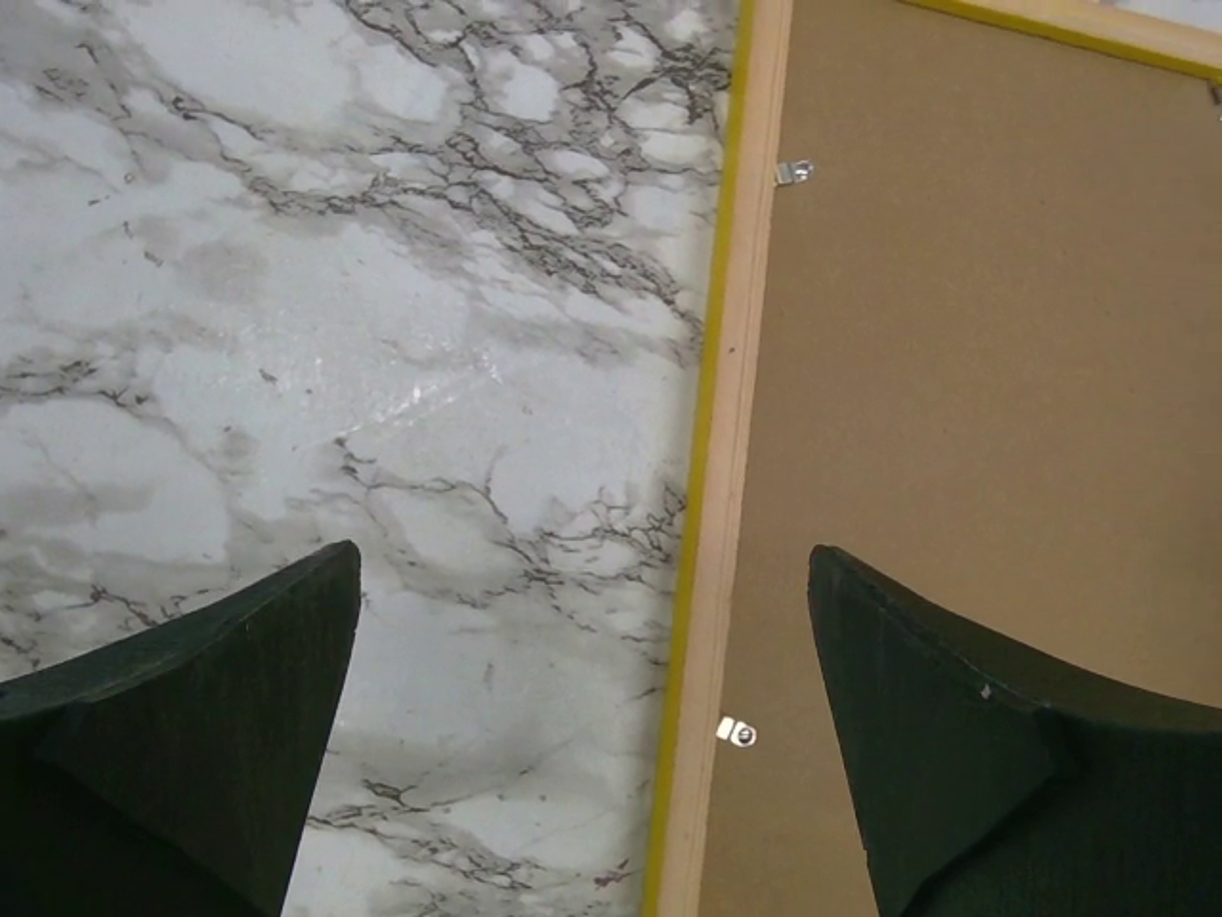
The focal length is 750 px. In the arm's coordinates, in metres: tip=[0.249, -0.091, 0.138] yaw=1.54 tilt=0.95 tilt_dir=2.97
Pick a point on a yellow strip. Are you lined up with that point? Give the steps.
Yellow strip: pixel (663, 778)
Going straight down, the gripper lands at: (530, 542)
Offset right in the image ≈ 0.048 m
Offset up in the image ≈ -0.086 m
Image right, in the arm's axes = (cos(yaw), sin(yaw)) = (cos(1.54), sin(1.54)) = (0.031, 1.000)
Image up, in the arm's axes = (-sin(yaw), cos(yaw)) = (-1.000, 0.031)
Move = offset right × image right + offset up × image up = 0.048 × (0.031, 1.000) + (-0.086) × (-1.000, 0.031) = (0.087, 0.045) m
Target = tip + move = (0.249, -0.091) + (0.087, 0.045) = (0.336, -0.046) m
Distance to move = √(0.087² + 0.045²) = 0.098 m
Lined up (within 0.02 m)? 0.098 ≥ 0.02, so no
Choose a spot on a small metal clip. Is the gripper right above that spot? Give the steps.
Small metal clip: pixel (791, 172)
Going straight down, the gripper lands at: (530, 542)
Offset right in the image ≈ 0.096 m
Offset up in the image ≈ 0.140 m
Image right, in the arm's axes = (cos(yaw), sin(yaw)) = (cos(1.54), sin(1.54)) = (0.031, 1.000)
Image up, in the arm's axes = (-sin(yaw), cos(yaw)) = (-1.000, 0.031)
Move = offset right × image right + offset up × image up = 0.096 × (0.031, 1.000) + 0.140 × (-1.000, 0.031) = (-0.137, 0.100) m
Target = tip + move = (0.249, -0.091) + (-0.137, 0.100) = (0.112, 0.009) m
Distance to move = √((-0.137)² + 0.100²) = 0.170 m
Lined up (within 0.02 m)? 0.170 ≥ 0.02, so no
